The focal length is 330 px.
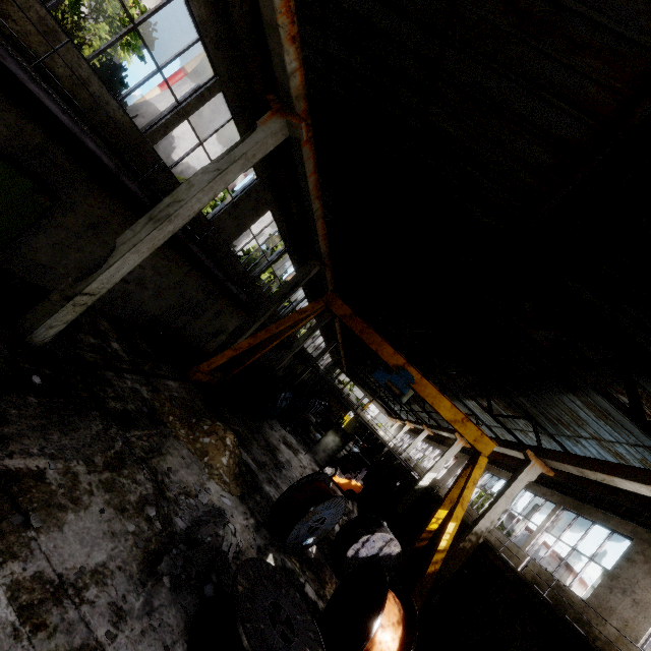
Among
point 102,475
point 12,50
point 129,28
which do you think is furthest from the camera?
point 129,28

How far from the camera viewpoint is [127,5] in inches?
518

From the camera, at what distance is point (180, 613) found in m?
4.89

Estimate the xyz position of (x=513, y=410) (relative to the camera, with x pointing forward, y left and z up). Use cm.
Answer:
(1608, -927, -420)

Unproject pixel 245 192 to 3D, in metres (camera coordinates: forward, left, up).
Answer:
(12.80, 3.14, 5.22)

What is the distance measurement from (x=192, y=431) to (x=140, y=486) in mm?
3245

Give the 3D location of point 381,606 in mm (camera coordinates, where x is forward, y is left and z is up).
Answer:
(6188, -1073, -5346)

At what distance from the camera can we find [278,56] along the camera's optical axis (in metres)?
6.55

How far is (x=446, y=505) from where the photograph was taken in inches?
509

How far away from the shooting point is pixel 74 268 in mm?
9789

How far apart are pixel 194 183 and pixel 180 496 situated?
6915mm

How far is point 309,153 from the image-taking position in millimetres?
9086

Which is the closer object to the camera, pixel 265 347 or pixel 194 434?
pixel 194 434

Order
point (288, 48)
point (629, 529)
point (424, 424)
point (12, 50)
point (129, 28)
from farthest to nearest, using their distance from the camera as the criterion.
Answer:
point (424, 424) > point (629, 529) > point (129, 28) > point (288, 48) > point (12, 50)

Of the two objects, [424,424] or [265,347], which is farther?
[424,424]

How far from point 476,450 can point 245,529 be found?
9.33 metres

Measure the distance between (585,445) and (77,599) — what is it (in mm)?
16027

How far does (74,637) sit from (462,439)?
21.6 metres

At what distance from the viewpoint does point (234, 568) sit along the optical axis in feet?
21.9

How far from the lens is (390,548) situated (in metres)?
10.4

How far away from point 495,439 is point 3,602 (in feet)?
59.9

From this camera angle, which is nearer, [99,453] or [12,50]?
[12,50]

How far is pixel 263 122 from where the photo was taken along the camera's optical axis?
7.61 meters
